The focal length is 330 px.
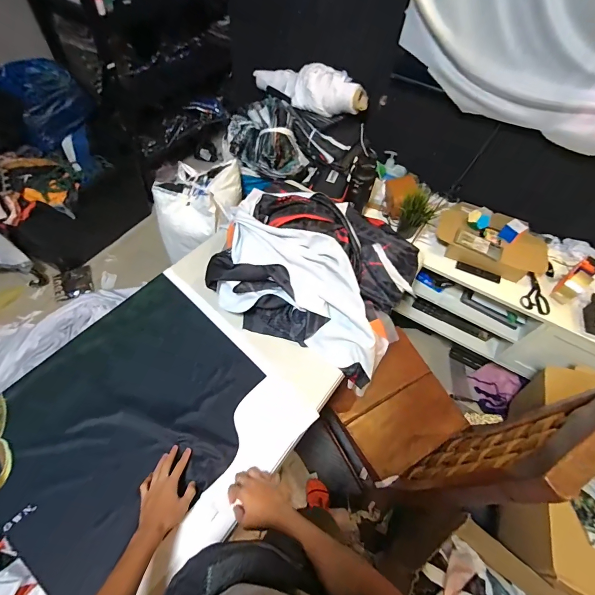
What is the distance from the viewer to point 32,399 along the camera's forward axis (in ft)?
2.467

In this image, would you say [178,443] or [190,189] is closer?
[178,443]

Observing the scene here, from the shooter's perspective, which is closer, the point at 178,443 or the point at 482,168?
the point at 178,443

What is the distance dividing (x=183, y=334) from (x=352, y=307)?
45.8cm

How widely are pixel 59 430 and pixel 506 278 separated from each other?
1.393m

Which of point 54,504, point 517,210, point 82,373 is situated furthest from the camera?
point 517,210

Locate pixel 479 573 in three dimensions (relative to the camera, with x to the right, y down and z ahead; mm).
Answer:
(568, 864, 1028)

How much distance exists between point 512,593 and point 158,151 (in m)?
2.591

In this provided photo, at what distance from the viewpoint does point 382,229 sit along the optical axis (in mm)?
1118

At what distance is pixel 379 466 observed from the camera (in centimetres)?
98.8

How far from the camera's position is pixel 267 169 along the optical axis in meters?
1.315

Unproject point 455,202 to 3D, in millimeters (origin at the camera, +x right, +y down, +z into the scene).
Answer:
(627, -380, 1307)

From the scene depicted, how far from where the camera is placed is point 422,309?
148.7 cm

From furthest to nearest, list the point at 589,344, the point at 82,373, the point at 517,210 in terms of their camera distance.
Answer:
the point at 517,210
the point at 589,344
the point at 82,373

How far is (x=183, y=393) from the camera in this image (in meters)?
0.789

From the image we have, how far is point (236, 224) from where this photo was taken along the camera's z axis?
0.913 m

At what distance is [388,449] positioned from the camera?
1010mm

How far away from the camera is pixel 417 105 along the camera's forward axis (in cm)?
123.3

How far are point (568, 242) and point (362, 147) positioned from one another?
837 millimetres

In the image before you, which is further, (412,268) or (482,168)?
(482,168)

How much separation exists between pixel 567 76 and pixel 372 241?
67.2 centimetres

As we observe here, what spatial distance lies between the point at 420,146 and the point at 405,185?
151 millimetres

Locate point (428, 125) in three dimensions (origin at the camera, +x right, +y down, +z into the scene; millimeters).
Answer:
(498, -652, 1245)
